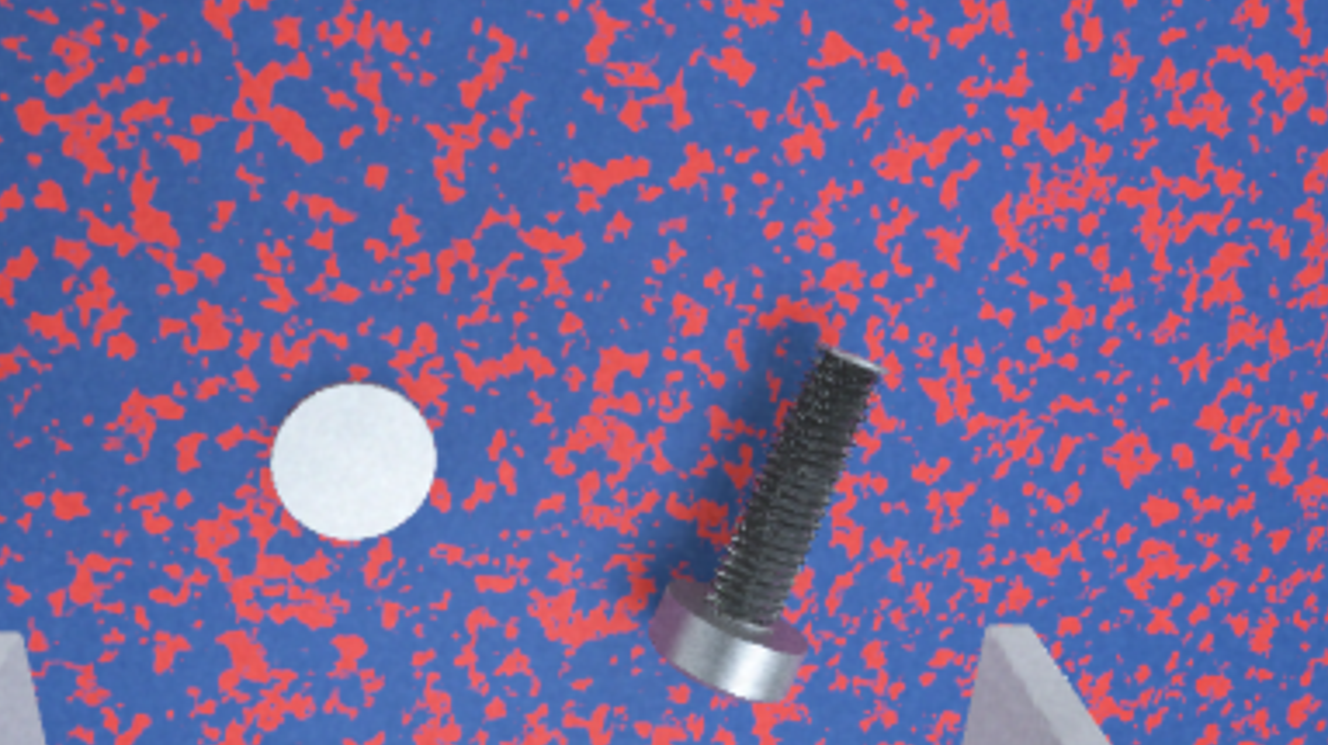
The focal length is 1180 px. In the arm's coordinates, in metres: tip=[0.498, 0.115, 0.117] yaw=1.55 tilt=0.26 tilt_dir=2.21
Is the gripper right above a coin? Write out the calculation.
Coin: pixel (351, 459)
Going straight down, the gripper lands at: (427, 518)
Gap right in the picture ≈ -0.009 m
Gap up in the picture ≈ 0.010 m
Picture right, in the arm's axes = (cos(yaw), sin(yaw)) = (cos(1.55), sin(1.55)) = (0.021, 1.000)
Picture up, in the arm's axes = (-sin(yaw), cos(yaw)) = (-1.000, 0.021)
Move = gap right × picture right + gap up × picture up = -0.009 × (0.021, 1.000) + 0.010 × (-1.000, 0.021) = (-0.010, -0.009) m
New position = tip + move = (0.498, 0.115) + (-0.010, -0.009) = (0.488, 0.106) m
Distance to move = √((-0.010)² + (-0.009)²) = 0.013 m
Lined up (within 0.02 m)? 0.013 < 0.02, so yes
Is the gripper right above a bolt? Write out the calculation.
Bolt: pixel (771, 545)
Going straight down, the gripper lands at: (427, 518)
Gap right in the picture ≈ 0.040 m
Gap up in the picture ≈ -0.001 m
Picture right, in the arm's axes = (cos(yaw), sin(yaw)) = (cos(1.55), sin(1.55)) = (0.021, 1.000)
Picture up, in the arm's axes = (-sin(yaw), cos(yaw)) = (-1.000, 0.021)
Move = gap right × picture right + gap up × picture up = 0.040 × (0.021, 1.000) + (-0.001) × (-1.000, 0.021) = (0.002, 0.040) m
New position = tip + move = (0.498, 0.115) + (0.002, 0.040) = (0.500, 0.155) m
Distance to move = √(0.002² + 0.040²) = 0.040 m
Lined up (within 0.02 m)? 0.040 ≥ 0.02, so no
